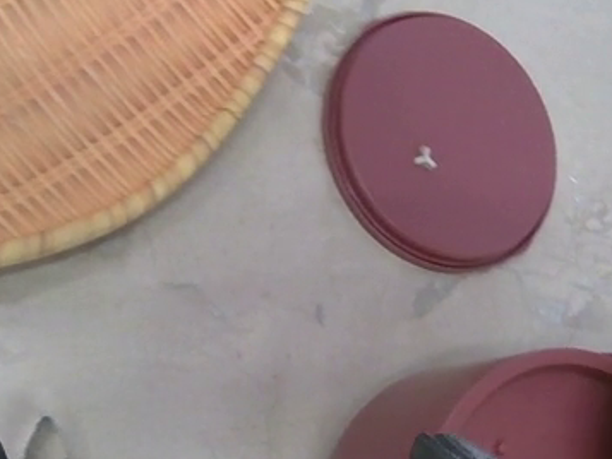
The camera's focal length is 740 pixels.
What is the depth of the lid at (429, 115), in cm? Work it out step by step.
True size ≈ 14.0 cm
Edge pixels: (397, 17), (480, 265)
Size in pixels = √((480 − 397)² + (265 − 17)²) = 262 px
Depth = focal length × true size / size in pixels = 740 × 14.0 / 262 = 39.5 cm
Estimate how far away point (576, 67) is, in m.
0.445
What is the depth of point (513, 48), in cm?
43.0
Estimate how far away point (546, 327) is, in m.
0.411
